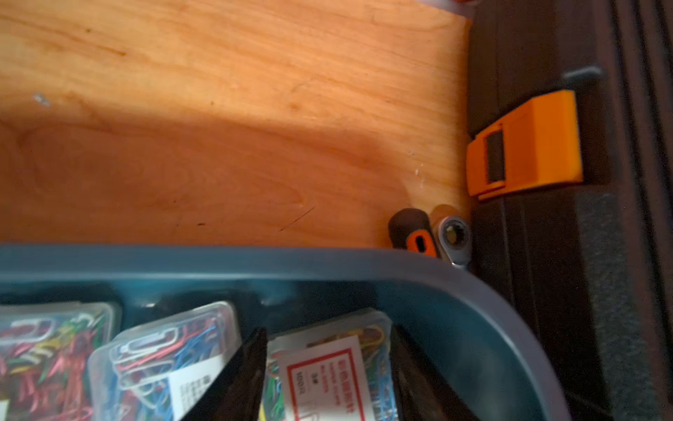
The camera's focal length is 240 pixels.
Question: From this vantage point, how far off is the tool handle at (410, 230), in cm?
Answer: 12.6 cm

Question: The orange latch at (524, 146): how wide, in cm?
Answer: 3.6 cm

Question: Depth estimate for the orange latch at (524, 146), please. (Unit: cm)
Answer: 10.5 cm

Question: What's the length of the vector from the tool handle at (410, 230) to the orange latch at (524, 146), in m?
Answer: 0.061 m

